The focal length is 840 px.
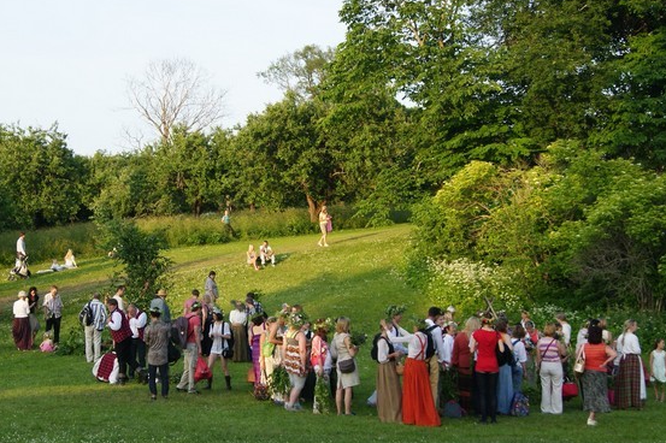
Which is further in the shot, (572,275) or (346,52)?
(346,52)

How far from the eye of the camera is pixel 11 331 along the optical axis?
2767 centimetres

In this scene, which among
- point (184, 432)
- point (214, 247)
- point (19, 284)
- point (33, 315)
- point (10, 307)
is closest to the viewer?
point (184, 432)

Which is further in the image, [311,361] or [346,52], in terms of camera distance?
[346,52]

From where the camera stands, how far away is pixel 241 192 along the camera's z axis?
58.8 metres

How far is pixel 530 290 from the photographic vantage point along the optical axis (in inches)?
1100

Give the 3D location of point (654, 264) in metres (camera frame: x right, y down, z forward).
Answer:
(9.83, 1.31, 26.10)

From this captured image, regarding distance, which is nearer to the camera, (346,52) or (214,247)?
(346,52)

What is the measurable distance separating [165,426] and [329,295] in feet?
54.5

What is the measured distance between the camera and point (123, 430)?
1382 centimetres

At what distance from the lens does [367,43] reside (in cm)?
3794

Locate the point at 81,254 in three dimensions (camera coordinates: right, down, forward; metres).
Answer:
(-15.10, 1.98, 50.23)

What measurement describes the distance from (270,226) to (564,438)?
40.4 meters

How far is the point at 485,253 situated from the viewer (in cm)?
3057

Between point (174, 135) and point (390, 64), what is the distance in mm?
34676

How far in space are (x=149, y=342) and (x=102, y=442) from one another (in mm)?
3873

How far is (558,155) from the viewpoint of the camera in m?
30.2

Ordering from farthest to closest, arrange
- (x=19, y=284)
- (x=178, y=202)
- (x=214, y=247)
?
(x=178, y=202), (x=214, y=247), (x=19, y=284)

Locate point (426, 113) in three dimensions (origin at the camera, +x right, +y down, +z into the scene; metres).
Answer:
(3.89, -4.47, 35.39)

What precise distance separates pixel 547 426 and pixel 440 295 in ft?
44.7

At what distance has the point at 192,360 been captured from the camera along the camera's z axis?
17737mm

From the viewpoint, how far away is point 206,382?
1973 centimetres

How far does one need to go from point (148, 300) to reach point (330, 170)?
36855 millimetres
